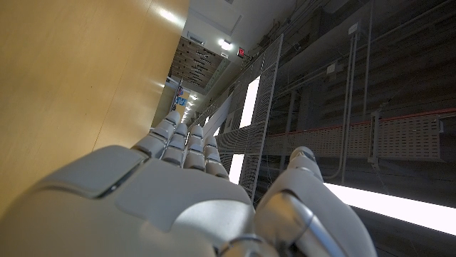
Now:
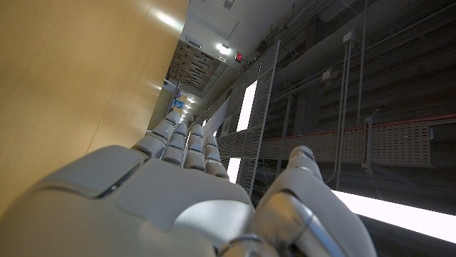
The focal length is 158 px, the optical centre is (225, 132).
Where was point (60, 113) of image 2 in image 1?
[65, 109]
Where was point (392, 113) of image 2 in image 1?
[400, 107]
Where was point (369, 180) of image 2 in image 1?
[375, 175]
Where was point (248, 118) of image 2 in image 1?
[251, 115]
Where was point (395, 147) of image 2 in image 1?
[403, 141]
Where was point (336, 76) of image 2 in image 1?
[341, 70]
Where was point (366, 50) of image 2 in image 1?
[373, 42]
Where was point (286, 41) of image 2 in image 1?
[290, 35]
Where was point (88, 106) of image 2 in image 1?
[93, 103]
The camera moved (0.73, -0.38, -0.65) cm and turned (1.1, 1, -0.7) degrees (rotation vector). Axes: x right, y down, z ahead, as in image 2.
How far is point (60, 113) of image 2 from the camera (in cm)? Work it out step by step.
In image 1: (65, 109)
Lens distortion: small
Corrected for the turn = (65, 109) rotated by (-1.1, -1, 0.7) degrees = (60, 110)
Shift in y = 110 - 113 = -3 px, too small to triangulate
Depth by eye ≈ 25.0 cm
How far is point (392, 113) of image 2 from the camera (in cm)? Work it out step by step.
In image 1: (400, 107)
Lens distortion: small
Corrected for the turn = (400, 107) rotated by (-1.1, -1, 0.7) degrees = (394, 113)
Shift in x = 394 - 392 = 2 px, too small to triangulate
Depth by eye ≈ 194.9 cm
